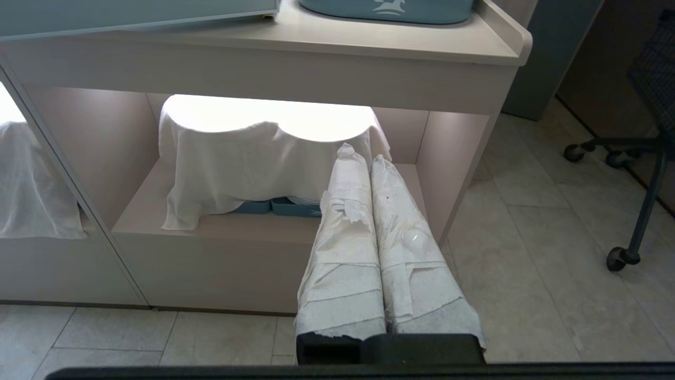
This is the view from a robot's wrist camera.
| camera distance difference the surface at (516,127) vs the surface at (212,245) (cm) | 114 |
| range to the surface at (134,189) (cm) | 95 |
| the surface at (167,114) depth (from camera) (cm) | 81 |
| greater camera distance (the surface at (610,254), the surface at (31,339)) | surface at (610,254) |
